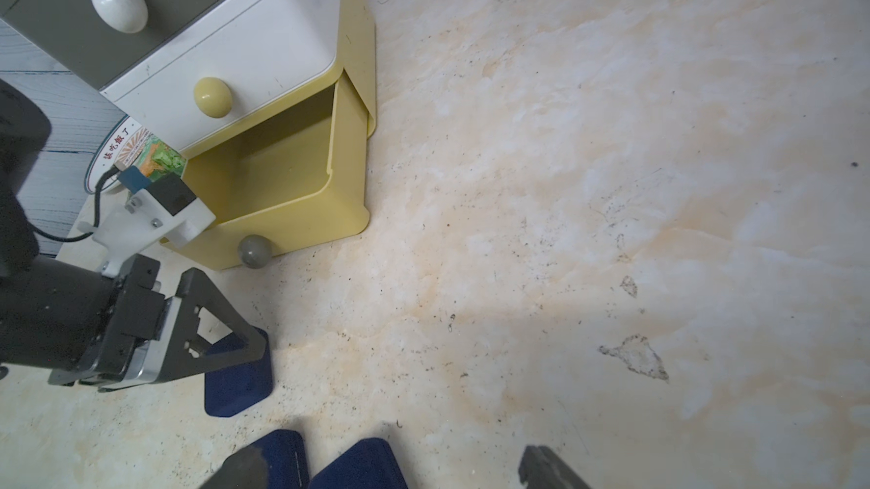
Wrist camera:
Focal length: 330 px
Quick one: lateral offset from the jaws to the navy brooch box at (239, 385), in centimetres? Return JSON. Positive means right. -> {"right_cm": -11.6}
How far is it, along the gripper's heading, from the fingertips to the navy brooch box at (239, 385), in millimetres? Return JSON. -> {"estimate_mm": 119}
